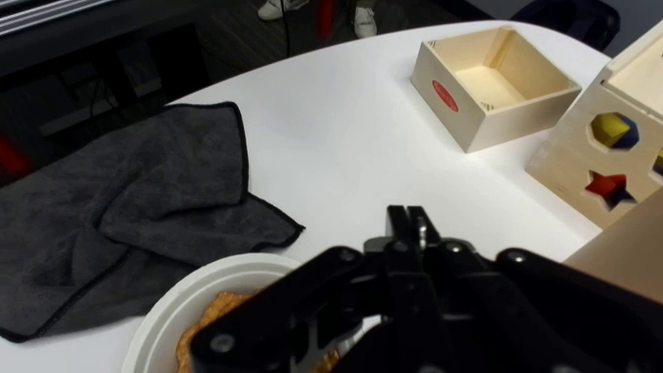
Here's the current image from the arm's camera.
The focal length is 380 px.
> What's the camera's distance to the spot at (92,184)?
approximately 37.7 centimeters
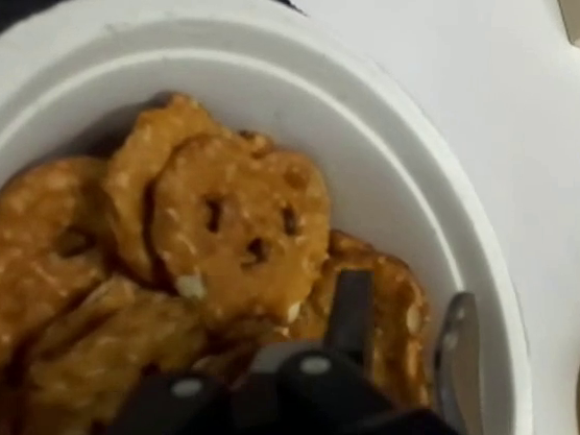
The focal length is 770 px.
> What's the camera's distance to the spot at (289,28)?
approximately 17.2 centimeters
